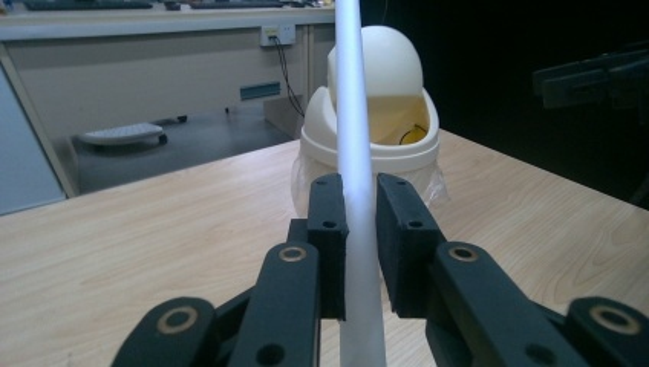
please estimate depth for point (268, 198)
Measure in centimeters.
approximately 46.4 cm
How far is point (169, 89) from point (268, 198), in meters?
approximately 1.150 m
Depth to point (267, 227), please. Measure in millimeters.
approximately 412 mm
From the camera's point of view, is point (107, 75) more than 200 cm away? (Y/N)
N
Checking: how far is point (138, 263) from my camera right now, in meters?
approximately 0.353 m
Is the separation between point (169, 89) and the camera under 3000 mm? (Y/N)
Y
